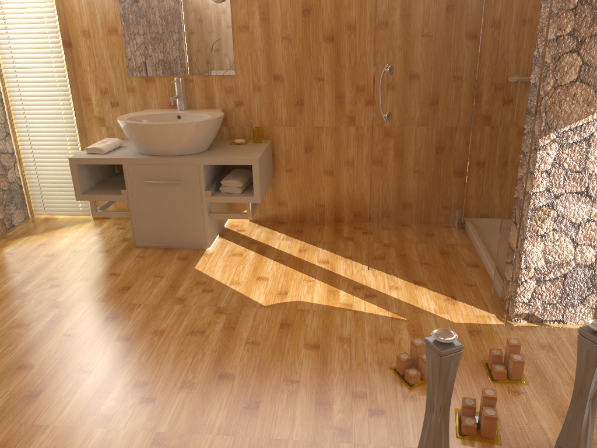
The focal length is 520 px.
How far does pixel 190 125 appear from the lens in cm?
291

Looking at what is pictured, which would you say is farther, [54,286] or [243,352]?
[54,286]

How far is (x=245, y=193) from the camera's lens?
307 cm

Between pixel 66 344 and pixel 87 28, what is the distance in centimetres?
204

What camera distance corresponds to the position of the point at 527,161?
2.04 m

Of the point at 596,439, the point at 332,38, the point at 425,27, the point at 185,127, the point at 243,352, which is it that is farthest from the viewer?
the point at 332,38

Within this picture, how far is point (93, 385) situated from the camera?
1983 millimetres

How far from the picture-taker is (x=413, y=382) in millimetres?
1942

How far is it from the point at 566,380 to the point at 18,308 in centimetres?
247

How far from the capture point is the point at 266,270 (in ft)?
9.45

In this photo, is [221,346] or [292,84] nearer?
[221,346]

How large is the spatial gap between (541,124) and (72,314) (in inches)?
87.9

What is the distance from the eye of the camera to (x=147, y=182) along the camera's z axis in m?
3.03

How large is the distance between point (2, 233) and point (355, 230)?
7.68 ft

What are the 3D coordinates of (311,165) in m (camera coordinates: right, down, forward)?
(0.08, -0.39, 3.42)

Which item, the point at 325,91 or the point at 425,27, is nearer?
the point at 425,27

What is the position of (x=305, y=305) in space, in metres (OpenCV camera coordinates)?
(0.03, 0.40, 2.51)

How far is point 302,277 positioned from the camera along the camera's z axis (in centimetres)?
279

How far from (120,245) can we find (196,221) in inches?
21.4

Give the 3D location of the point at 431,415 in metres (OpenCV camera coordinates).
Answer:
(0.38, 0.55, 1.50)

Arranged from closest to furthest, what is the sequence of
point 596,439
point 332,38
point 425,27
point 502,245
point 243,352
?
1. point 596,439
2. point 243,352
3. point 502,245
4. point 425,27
5. point 332,38

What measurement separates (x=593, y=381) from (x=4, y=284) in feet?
9.06

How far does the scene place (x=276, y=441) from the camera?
5.57 feet
